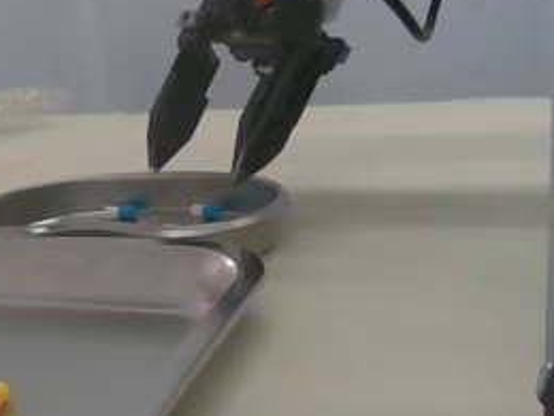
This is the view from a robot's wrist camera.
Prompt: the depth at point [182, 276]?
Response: Approx. 0.350 metres

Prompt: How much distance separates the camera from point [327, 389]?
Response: Approx. 0.277 metres

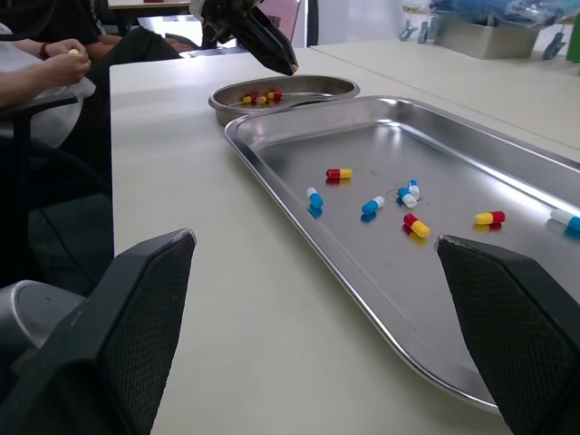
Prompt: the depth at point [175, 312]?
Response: Approx. 0.084 metres

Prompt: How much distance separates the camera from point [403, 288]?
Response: Approx. 0.180 metres

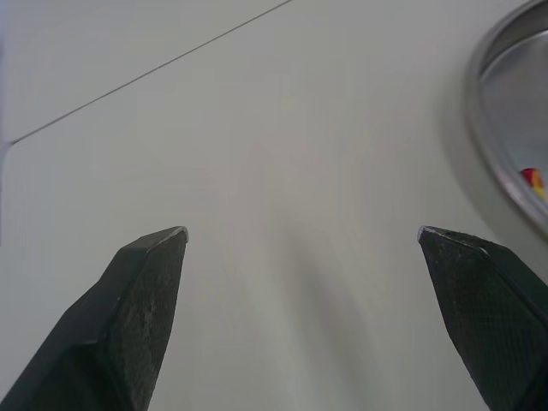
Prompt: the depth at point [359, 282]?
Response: Approx. 0.165 metres

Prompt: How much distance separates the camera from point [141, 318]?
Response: Approx. 0.066 metres

